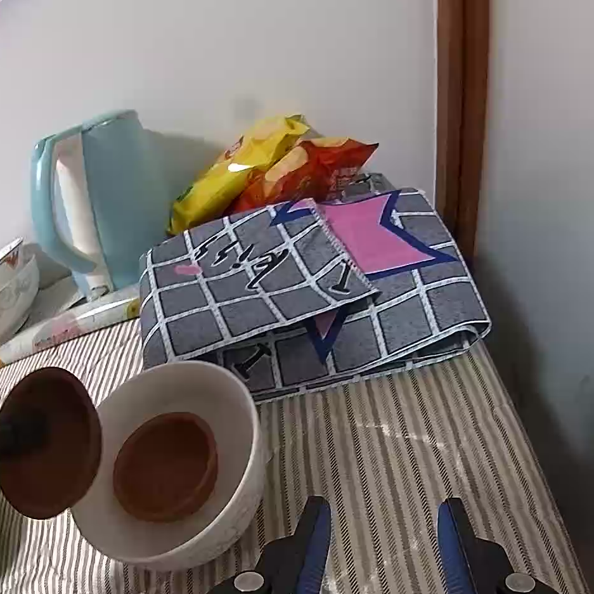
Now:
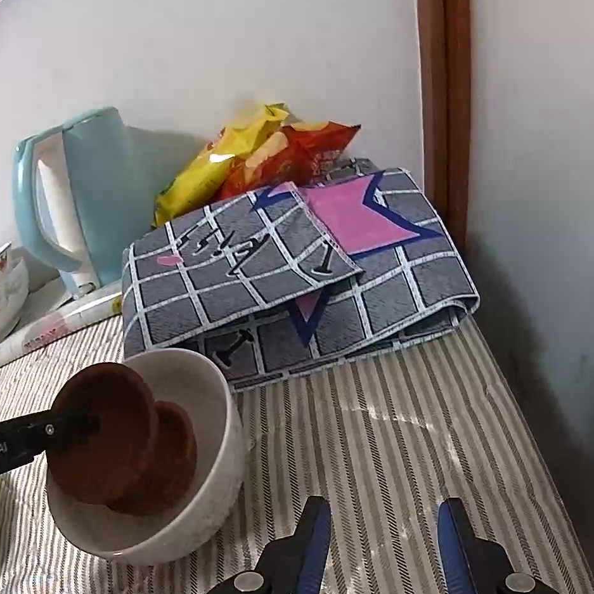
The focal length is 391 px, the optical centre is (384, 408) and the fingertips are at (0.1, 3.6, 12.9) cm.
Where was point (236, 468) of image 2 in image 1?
[259, 481]
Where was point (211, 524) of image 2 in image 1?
[234, 534]
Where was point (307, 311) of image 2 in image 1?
[324, 329]
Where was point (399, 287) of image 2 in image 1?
[414, 309]
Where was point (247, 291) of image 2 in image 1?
[267, 306]
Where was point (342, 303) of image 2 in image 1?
[358, 322]
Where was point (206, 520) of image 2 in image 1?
[231, 530]
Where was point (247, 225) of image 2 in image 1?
[266, 239]
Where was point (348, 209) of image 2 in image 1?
[365, 229]
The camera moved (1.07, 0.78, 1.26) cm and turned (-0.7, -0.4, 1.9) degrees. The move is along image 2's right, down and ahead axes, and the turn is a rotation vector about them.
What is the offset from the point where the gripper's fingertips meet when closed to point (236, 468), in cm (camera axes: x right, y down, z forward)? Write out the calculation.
Match in image 1: (259, 481)
Lens distortion: too large to triangulate
Depth by eye ≈ 17.3 cm
Right of the camera ≈ -7.0 cm
Down from the camera ≈ 2.8 cm
Offset = (right, down, depth) - fingertips = (-7.0, 2.8, 17.3) - (0.1, 3.6, 12.9) = (-7.1, -0.8, 4.4) cm
Is that point where the fingertips would close? no
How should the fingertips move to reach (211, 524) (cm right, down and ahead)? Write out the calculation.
Match in image 1: (234, 534)
Lens distortion: too large to triangulate
Depth by eye ≈ 16.3 cm
Right of the camera ≈ -8.0 cm
Down from the camera ≈ 5.4 cm
Offset = (right, down, depth) - fingertips = (-8.0, 5.4, 16.3) - (0.1, 3.6, 12.9) = (-8.1, 1.8, 3.4) cm
Is that point where the fingertips would close? no
